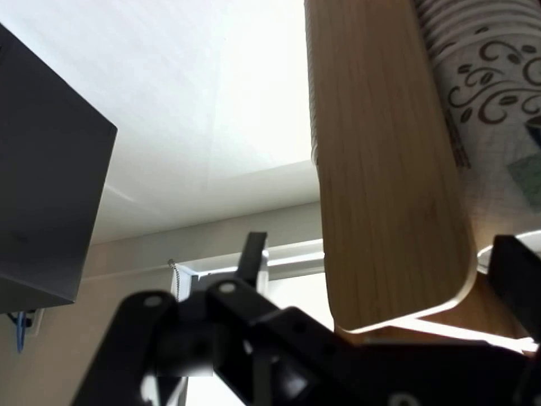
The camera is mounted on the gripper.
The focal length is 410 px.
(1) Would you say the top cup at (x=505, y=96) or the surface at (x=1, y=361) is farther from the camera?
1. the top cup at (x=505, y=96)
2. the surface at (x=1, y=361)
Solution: 2
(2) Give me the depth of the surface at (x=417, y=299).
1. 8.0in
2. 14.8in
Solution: 1
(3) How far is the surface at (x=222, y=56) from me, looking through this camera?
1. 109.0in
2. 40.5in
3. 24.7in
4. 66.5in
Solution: 3
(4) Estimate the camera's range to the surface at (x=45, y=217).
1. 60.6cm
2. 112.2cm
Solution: 1
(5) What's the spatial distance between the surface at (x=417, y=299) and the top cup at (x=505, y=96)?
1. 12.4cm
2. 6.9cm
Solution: 1
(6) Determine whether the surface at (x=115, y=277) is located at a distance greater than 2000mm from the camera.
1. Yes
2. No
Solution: 2
